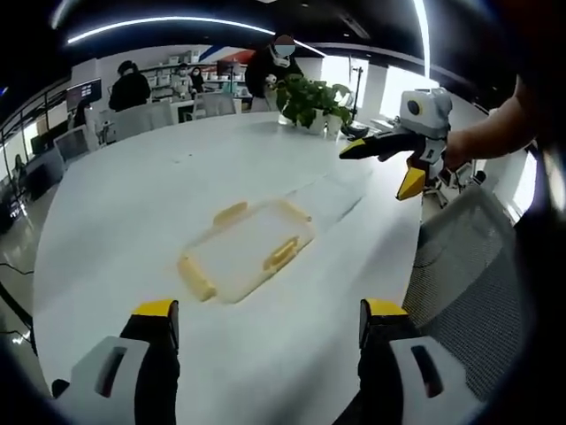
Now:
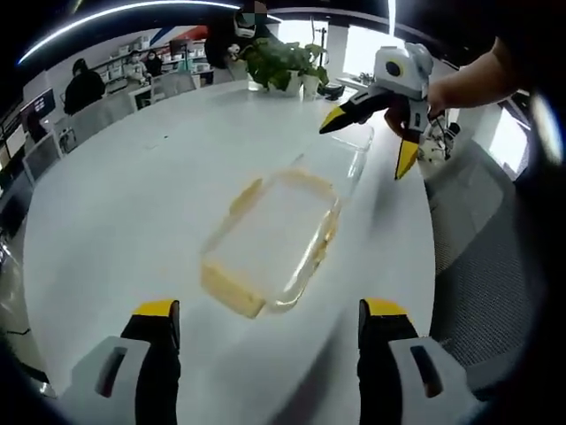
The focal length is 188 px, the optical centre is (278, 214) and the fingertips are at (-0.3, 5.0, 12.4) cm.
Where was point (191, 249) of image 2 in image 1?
[176, 246]
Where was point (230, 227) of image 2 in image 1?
[211, 235]
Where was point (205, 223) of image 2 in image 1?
[195, 228]
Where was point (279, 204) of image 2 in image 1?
[257, 226]
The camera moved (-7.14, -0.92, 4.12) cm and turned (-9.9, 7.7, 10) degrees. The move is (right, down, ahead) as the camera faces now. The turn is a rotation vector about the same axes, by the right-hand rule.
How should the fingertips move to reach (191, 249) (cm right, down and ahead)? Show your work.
Match in image 1: (176, 246)
Lens distortion: too large to triangulate
Depth: about 18.5 cm
Right of the camera: about -9.3 cm
Down from the camera: about 3.7 cm
From the fingertips = (right, down, depth) - fingertips = (-9.3, 3.7, 18.5) - (-0.3, 5.0, 12.4) = (-9.0, -1.3, 6.1) cm
Would the fingertips close on that exact spot? no
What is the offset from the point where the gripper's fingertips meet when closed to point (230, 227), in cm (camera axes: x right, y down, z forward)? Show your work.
Match in image 1: (211, 235)
Lens distortion: small
Without the rotation = (211, 235) rotated by (9.9, -7.7, -10) degrees = (184, 217)
Parallax in x = 184 - 230 = -46 px
Pixels from centre = 184 - 278 = -94 px
Depth = (focal length * move right - pixels from centre * move ahead) / parallax = (188 * (-7.14) - (-94) * 4.12) / (-46) = (-1342.32 - (-387.28)) / (-46) = -955.04 / (-46) = 20.8 cm
Right of the camera = (x - centre x) * depth / focal length = (230 - 278) * 20.8 / 188 = -5.3 cm
Down from the camera = (y - centre y) * depth / focal length = (227 - 214) * 20.8 / 188 = 1.4 cm
From the fingertips = (right, down, depth) - fingertips = (-5.3, 1.4, 20.8) - (-0.3, 5.0, 12.4) = (-5.0, -3.6, 8.4) cm
Would the fingertips close on that exact spot? no
